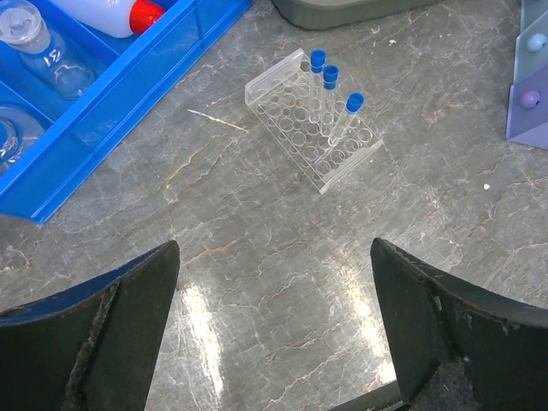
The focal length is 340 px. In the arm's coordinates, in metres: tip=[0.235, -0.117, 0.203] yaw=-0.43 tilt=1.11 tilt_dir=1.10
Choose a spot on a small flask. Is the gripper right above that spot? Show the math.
Small flask: at (43, 51)
Where the gripper would land: (261, 269)
Error right in the picture ~ -0.192 m
Error up in the picture ~ 0.181 m
Picture right, in the arm's axes = (cos(yaw), sin(yaw)) = (cos(-0.43), sin(-0.43)) = (0.909, -0.417)
Picture up, in the arm's axes = (-sin(yaw), cos(yaw)) = (0.417, 0.909)
Move = error right * picture right + error up * picture up = -0.192 * (0.909, -0.417) + 0.181 * (0.417, 0.909) = (-0.099, 0.245) m
Goal = tip + move = (0.235, -0.117) + (-0.099, 0.245) = (0.136, 0.128) m
Length of the move = sqrt((-0.099)**2 + 0.245**2) = 0.264 m
Lined up (within 0.02 m)? 0.264 >= 0.02, so no
